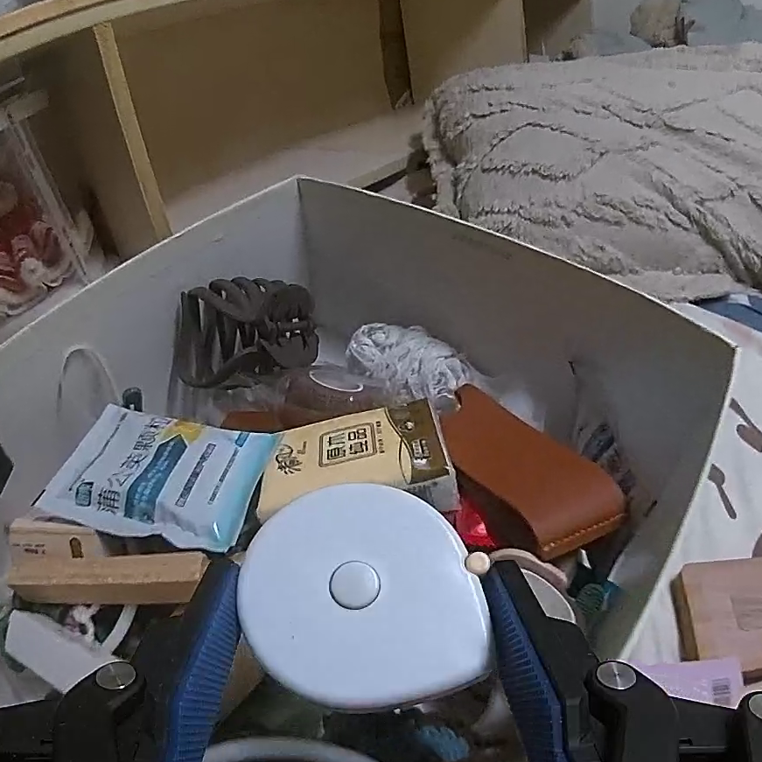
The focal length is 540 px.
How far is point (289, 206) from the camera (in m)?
0.305
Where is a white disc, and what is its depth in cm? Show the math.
Position in the image: (362, 607)
Edges: (243, 633), (465, 566)
Span in pixels = √((465 − 243)² + (633 − 566)²) = 232 px
Physical span ≈ 4.8 cm
Depth = focal length × physical span ÷ span in pixels = 540 × 4.8 ÷ 232 = 11.2 cm
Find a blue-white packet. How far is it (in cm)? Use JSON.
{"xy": [183, 481], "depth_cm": 20.5}
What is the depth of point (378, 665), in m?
0.100
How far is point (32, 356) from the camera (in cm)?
22.2
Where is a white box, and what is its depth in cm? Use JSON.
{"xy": [523, 311], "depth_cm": 25.6}
